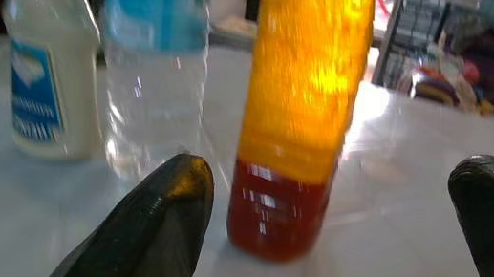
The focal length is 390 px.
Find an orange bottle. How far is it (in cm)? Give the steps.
Position in the image: (299, 91)
Edge pixels: (248, 85), (355, 101)
Span in pixels = √((355 - 248)² + (101 - 85)²) = 108 px
Real span ≈ 5.5 cm
Distance from the camera = focal length × real span / span in pixels = 390 × 5.5 / 108 = 19.9 cm
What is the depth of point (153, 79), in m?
0.240
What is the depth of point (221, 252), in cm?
23.0
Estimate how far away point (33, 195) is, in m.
0.233
